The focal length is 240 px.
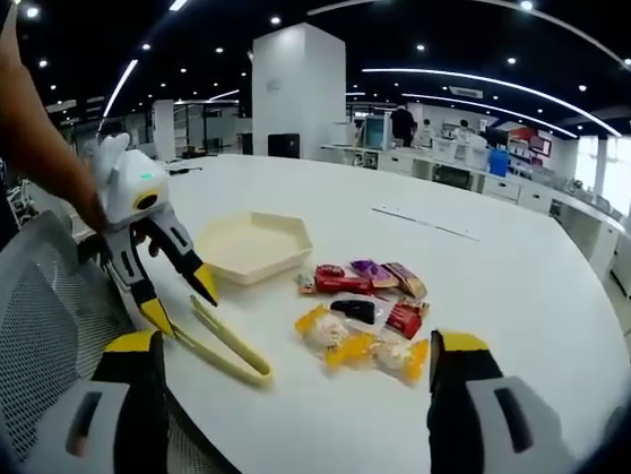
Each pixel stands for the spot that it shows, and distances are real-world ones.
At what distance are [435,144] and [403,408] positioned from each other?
2499mm

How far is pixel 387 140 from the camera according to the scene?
236.1 cm

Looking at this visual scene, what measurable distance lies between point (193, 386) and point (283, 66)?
3512 mm

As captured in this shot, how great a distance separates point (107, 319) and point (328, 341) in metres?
0.28

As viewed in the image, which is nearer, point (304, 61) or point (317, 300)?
point (317, 300)

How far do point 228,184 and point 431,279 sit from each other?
2.459ft

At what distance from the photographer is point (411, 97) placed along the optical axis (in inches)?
208.24

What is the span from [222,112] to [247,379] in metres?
6.42

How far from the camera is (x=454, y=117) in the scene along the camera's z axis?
17.327 feet

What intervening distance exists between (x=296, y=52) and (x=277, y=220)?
311.7cm

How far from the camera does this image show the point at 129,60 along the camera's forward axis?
231.2 centimetres

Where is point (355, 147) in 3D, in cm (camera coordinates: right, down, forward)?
(47.7, -102.9, 260.2)

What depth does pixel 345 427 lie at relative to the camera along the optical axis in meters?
0.14

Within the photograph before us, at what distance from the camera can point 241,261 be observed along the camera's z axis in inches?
14.10

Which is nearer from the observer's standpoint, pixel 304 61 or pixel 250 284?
pixel 250 284

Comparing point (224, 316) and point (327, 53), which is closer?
point (224, 316)

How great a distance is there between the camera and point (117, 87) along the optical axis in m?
2.96

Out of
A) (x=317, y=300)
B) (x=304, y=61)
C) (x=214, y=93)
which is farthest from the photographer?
(x=214, y=93)

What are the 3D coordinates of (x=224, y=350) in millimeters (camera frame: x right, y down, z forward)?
(-90, 116, 211)

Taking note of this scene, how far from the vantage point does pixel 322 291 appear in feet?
0.99

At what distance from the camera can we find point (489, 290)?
302 millimetres

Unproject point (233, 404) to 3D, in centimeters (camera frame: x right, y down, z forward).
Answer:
(-6.6, 14.3, 15.7)

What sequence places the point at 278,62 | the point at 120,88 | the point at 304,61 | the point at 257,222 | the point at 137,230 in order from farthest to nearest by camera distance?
the point at 120,88 > the point at 278,62 > the point at 304,61 > the point at 257,222 > the point at 137,230
